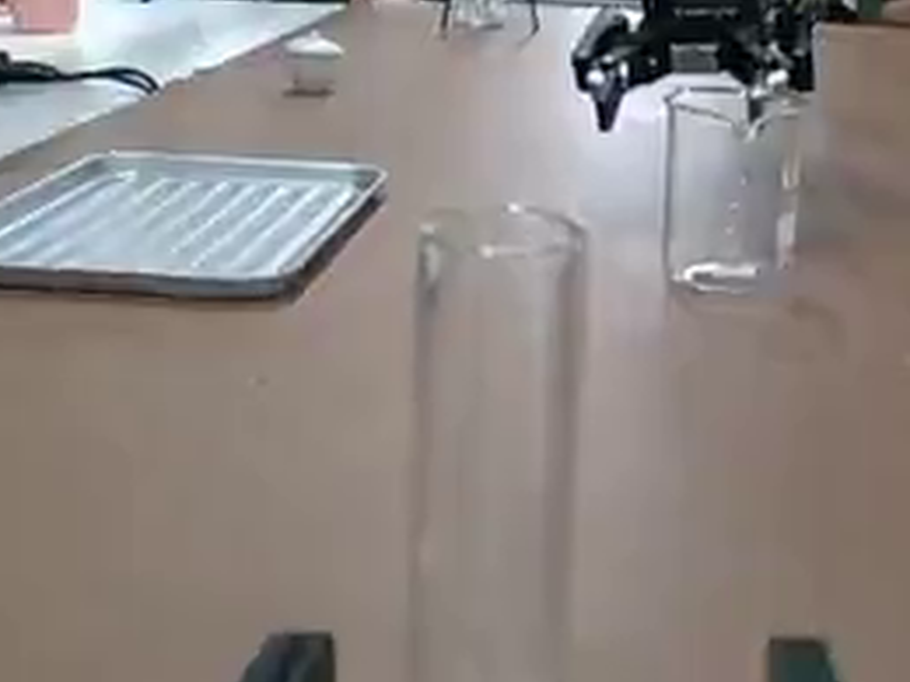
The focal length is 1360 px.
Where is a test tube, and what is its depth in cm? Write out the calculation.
Position in the image: (498, 271)
Opposite edges: (410, 592), (564, 597)
Apparent span = √((564 − 410)² + (597 − 592)²) = 154 px
True span ≈ 1.8 cm
Depth = focal length × true span ÷ apparent span = 1360 × 1.8 ÷ 154 = 15.9 cm
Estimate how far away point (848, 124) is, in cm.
116.8
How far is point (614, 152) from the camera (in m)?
1.015
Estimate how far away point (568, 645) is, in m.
0.387
